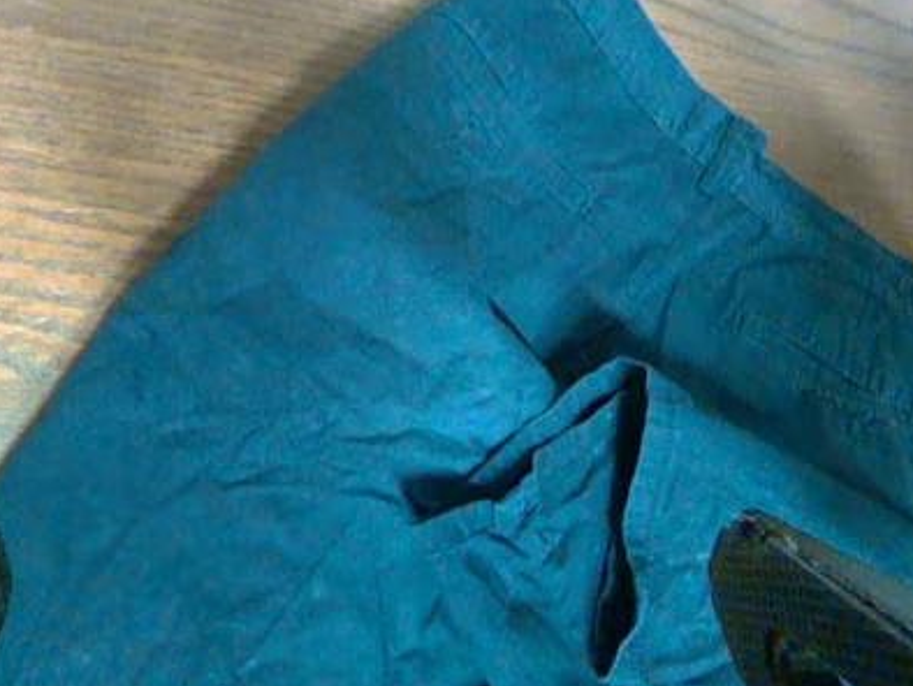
The Euclidean distance from the gripper fingertips to the navy cloth @ (513, 341) is 0.225 m.
